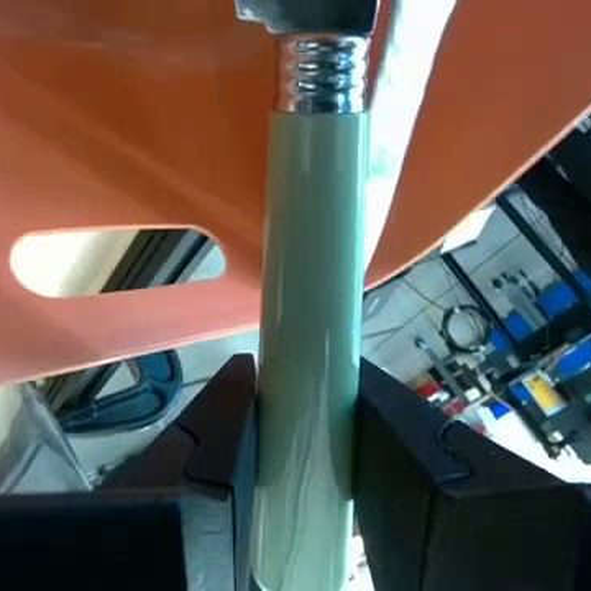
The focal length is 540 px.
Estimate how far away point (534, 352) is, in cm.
274.0
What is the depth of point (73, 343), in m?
0.091
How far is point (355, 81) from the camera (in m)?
0.079
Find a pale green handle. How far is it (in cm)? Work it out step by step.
Location: (319, 142)
Opposite edges: (261, 349), (358, 353)
Span in pixels = √((358 − 261)² + (353 − 349)²) = 97 px
True span ≈ 1.5 cm
Depth = focal length × true span / span in pixels = 540 × 1.5 / 97 = 8.4 cm
